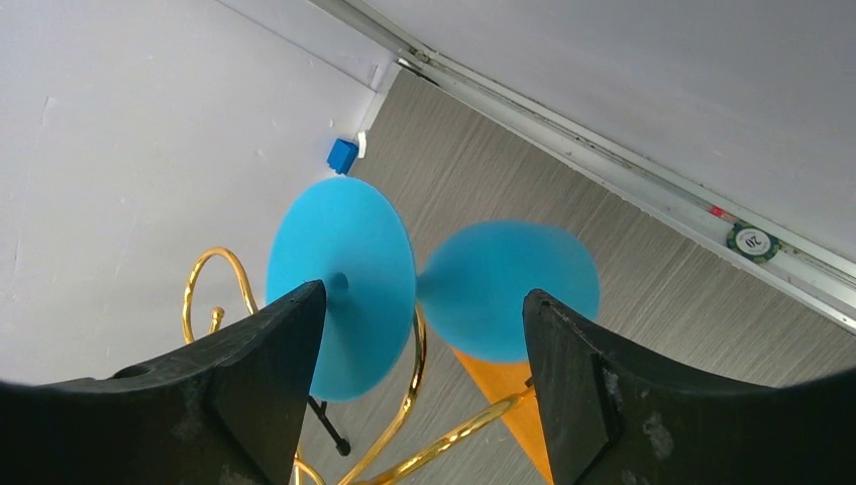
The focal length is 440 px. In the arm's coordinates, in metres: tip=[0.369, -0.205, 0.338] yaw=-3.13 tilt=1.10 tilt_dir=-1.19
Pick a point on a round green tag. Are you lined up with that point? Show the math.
Round green tag: at (751, 241)
Going straight down, the gripper lands at: (421, 293)
Error right in the image: about 0.098 m
Error up in the image: about 0.044 m
Image right, in the arm's axes = (cos(yaw), sin(yaw)) = (cos(-3.13), sin(-3.13)) = (-1.000, -0.012)
Image up, in the arm's axes = (-sin(yaw), cos(yaw)) = (0.012, -1.000)
Move = error right * image right + error up * image up = 0.098 * (-1.000, -0.012) + 0.044 * (0.012, -1.000) = (-0.097, -0.045) m
New position = tip + move = (0.369, -0.205) + (-0.097, -0.045) = (0.272, -0.250) m
Distance to move = sqrt((-0.097)^2 + (-0.045)^2) = 0.107 m
Lined up (within 0.02 m)? 0.107 >= 0.02, so no
